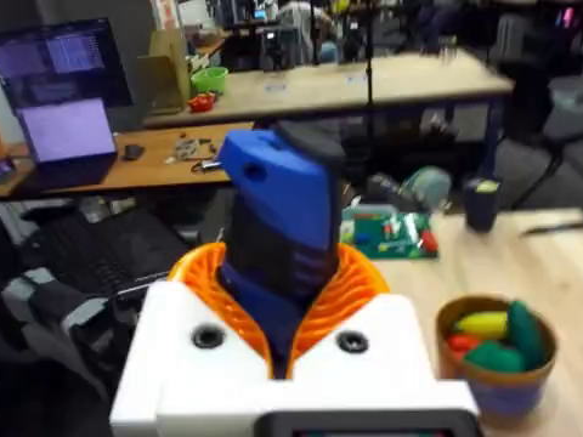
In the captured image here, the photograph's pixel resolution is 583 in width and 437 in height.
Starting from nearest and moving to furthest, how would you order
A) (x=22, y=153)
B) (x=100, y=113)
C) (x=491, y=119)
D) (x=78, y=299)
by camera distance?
1. (x=78, y=299)
2. (x=100, y=113)
3. (x=22, y=153)
4. (x=491, y=119)

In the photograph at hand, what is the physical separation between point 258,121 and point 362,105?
0.487 metres

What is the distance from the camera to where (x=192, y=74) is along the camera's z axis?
2384 mm

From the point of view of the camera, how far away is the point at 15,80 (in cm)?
169.8

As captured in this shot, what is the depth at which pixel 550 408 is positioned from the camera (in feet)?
1.859

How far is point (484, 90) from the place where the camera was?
199.8 cm

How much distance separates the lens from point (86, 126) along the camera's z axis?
166.3 cm

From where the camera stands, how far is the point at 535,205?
2452 millimetres

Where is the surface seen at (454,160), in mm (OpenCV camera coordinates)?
(792, -282, 2204)

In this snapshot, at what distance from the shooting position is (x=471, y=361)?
542 millimetres

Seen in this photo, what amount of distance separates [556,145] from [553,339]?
201.1cm

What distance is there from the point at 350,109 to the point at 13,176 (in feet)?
4.675

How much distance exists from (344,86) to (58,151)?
1362 millimetres

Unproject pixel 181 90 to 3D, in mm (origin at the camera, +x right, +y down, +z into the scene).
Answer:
(-551, -642, 2187)

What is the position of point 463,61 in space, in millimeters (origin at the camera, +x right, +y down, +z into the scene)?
(914, -842, 2409)

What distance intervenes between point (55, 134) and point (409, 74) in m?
1.708

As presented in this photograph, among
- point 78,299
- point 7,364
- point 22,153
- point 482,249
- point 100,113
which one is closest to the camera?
point 78,299

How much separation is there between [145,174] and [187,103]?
82.3 cm

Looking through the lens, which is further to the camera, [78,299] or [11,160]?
[11,160]

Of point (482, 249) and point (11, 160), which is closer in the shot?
point (482, 249)

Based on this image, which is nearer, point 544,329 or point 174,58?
point 544,329

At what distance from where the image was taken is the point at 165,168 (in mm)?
1574

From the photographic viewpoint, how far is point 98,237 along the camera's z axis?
3.283 ft
